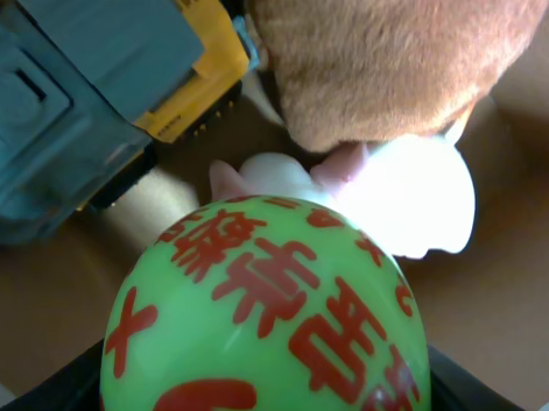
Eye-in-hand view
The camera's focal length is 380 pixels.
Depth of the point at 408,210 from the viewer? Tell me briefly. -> I'd say 14.2 centimetres.
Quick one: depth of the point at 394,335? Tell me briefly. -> It's about 6.7 centimetres away.
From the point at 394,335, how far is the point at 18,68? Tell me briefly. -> It comes to 10.0 centimetres.
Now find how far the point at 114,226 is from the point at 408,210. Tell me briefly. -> Just about 12.2 centimetres.
